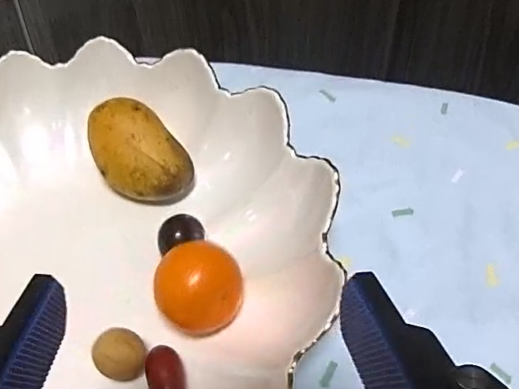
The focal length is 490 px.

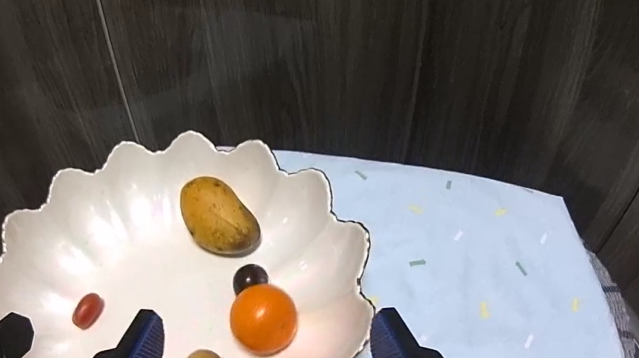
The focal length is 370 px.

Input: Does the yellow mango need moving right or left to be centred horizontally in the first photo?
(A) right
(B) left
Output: A
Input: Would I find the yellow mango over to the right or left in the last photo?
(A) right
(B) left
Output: B
